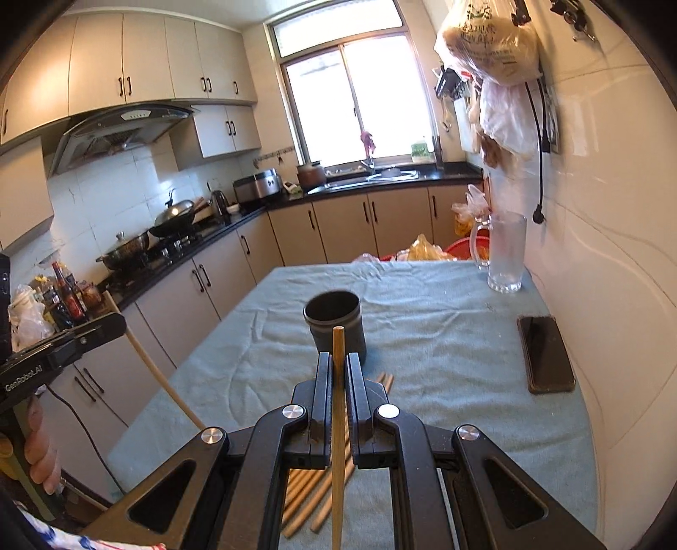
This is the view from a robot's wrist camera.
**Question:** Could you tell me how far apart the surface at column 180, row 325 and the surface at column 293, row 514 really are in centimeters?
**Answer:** about 111.7 centimeters

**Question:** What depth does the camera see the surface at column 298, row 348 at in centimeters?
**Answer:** about 45.2 centimeters

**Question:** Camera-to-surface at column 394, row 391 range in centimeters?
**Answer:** about 33.1 centimeters

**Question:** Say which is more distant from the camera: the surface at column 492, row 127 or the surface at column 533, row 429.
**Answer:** the surface at column 492, row 127

